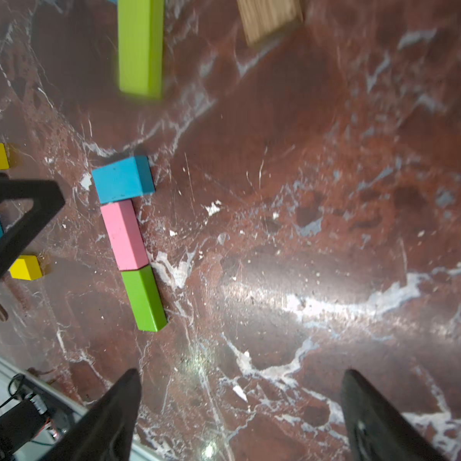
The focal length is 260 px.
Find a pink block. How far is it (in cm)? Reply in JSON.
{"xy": [121, 223], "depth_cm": 23.7}
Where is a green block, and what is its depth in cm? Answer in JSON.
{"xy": [139, 281], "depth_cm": 24.5}
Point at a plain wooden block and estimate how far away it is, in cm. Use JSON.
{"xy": [257, 16], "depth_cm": 14.1}
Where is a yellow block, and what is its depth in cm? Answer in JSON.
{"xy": [26, 267], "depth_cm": 35.8}
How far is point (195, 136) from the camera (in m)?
0.195
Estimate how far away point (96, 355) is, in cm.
35.6
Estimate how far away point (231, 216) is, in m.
0.198
